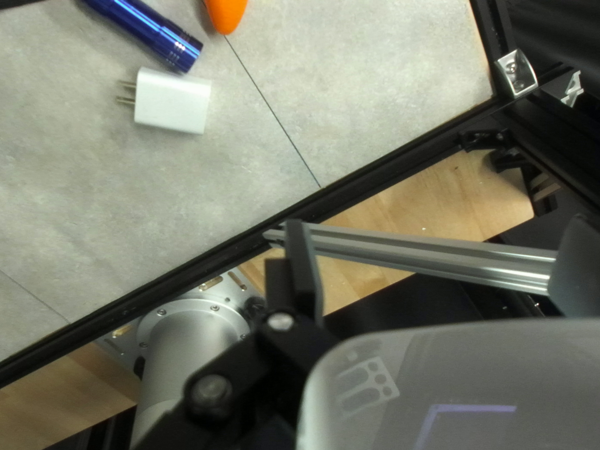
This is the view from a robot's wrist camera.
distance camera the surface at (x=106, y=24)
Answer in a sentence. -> That's 309 mm.
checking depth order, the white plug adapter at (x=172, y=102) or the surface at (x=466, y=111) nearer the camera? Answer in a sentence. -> The white plug adapter at (x=172, y=102) is closest.
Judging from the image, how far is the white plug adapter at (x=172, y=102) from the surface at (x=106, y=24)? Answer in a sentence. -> The distance is about 70 mm.
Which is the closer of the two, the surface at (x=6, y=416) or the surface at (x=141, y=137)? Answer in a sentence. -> The closer one is the surface at (x=141, y=137).
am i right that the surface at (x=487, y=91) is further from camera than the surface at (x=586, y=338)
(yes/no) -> yes
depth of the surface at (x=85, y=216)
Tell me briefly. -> Estimated at 392 mm.
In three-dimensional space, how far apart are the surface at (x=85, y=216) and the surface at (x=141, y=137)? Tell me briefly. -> 96 mm
